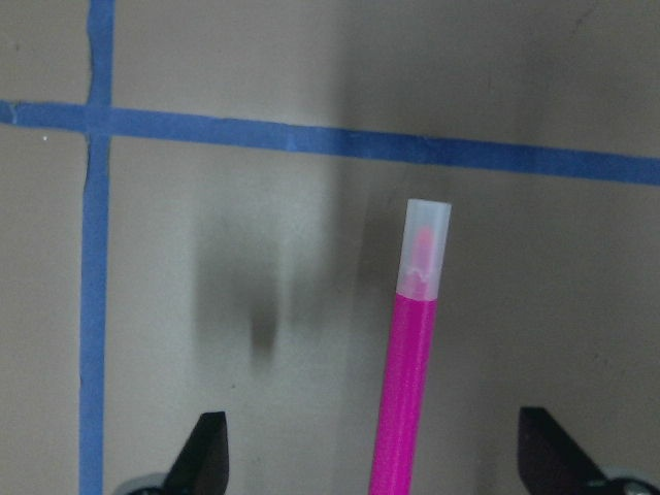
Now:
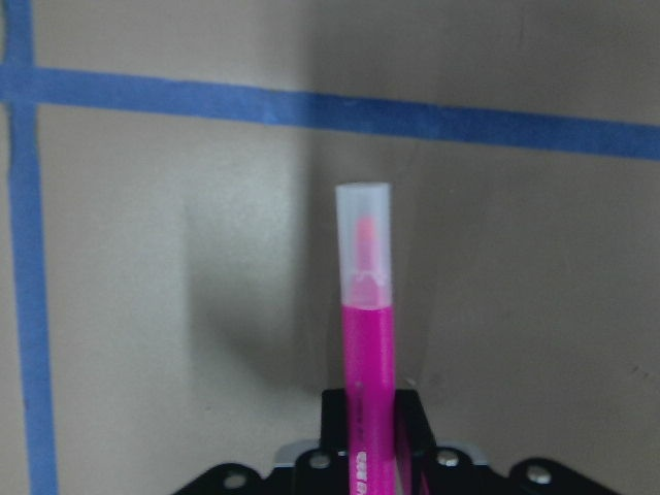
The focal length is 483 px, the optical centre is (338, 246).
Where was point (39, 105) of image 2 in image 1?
[112, 136]
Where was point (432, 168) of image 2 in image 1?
[420, 186]
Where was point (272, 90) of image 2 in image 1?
[293, 125]
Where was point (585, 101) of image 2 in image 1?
[540, 134]
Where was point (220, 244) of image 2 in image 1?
[248, 247]
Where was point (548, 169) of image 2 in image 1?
[513, 188]
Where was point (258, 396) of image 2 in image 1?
[276, 377]
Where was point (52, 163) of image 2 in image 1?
[118, 181]
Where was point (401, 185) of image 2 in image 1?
[395, 199]
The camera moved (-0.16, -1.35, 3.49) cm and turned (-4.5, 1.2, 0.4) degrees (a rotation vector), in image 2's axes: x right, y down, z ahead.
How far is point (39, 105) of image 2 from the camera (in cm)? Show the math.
Match in image 1: (112, 136)
Lens distortion: small
Corrected for the turn = (112, 136) rotated by (4.5, -1.2, -0.4) degrees = (94, 96)
Shift in x = 94 - 39 = 55 px
Pixels from centre = 94 - 338 = -244 px
Depth = (focal length * move right - pixels from centre * move ahead) / shift = (483 * (-0.16) - (-244) * 3.49) / 55 = (-77.28 - (-851.56)) / 55 = 774.28 / 55 = 14.1 cm
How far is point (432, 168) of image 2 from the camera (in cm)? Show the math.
Match in image 1: (420, 186)
Lens distortion: small
Corrected for the turn = (420, 186) rotated by (4.5, -1.2, -0.4) degrees = (410, 147)
Shift in x = 410 - 432 = -22 px
Pixels from centre = 410 - 338 = 72 px
Depth = (focal length * move right - pixels from centre * move ahead) / shift = (483 * (-0.16) - 72 * 3.49) / (-22) = (-77.28 - 251.28) / (-22) = -328.56 / (-22) = 14.9 cm
